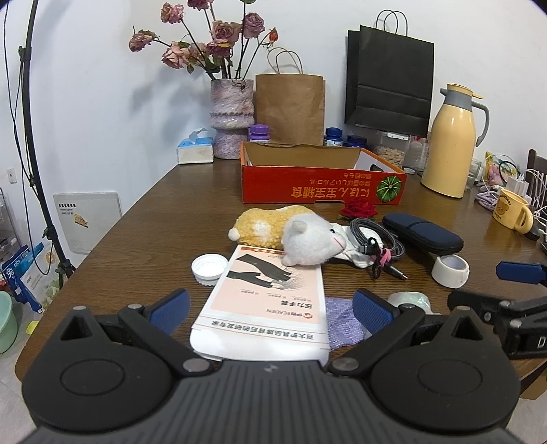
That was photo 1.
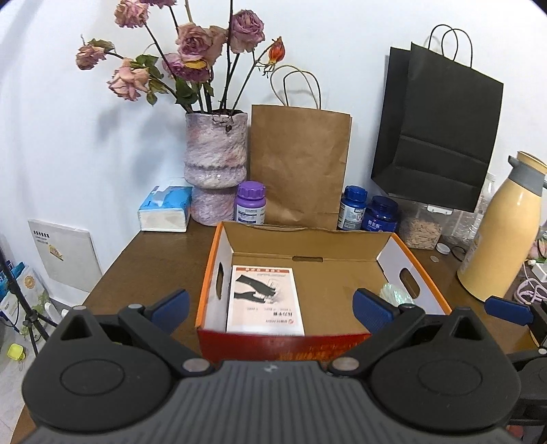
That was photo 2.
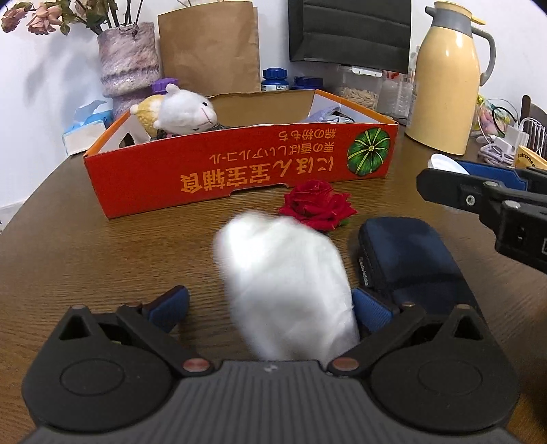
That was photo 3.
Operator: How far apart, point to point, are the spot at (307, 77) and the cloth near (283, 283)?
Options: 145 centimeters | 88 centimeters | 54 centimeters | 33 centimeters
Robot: 54 centimeters
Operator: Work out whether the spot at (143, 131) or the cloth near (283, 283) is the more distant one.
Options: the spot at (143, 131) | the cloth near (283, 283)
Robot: the spot at (143, 131)
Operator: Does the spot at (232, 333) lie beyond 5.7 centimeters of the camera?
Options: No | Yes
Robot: Yes
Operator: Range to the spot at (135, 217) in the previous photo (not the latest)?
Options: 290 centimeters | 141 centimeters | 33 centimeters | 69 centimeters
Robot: 69 centimeters
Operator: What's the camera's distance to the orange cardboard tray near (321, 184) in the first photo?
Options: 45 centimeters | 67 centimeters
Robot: 45 centimeters
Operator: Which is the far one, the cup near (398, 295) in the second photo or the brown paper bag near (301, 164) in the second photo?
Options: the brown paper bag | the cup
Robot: the brown paper bag
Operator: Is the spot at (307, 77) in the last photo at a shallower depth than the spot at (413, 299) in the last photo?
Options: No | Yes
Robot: No
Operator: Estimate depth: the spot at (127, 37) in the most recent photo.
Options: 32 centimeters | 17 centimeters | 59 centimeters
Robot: 32 centimeters
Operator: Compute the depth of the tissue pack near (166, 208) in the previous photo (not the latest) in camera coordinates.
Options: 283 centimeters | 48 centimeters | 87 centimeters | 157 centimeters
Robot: 48 centimeters
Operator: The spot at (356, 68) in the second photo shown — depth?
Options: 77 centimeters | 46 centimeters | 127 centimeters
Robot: 46 centimeters
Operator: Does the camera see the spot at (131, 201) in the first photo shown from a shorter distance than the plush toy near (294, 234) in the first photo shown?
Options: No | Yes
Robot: No
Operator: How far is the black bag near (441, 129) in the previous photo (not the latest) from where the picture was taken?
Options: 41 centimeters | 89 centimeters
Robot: 41 centimeters
